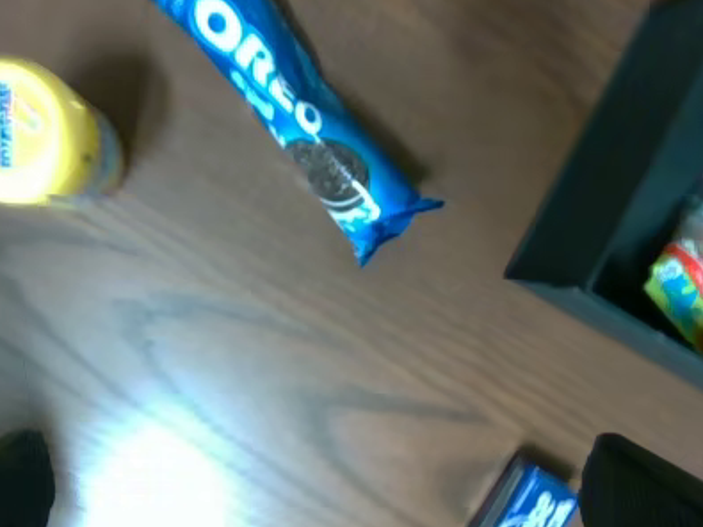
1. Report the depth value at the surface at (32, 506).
~8.8 cm.
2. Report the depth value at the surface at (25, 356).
~30.1 cm.
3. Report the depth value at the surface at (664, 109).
~27.7 cm.
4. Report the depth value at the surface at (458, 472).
~34.2 cm.
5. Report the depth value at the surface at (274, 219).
~31.8 cm.
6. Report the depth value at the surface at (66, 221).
~30.1 cm.
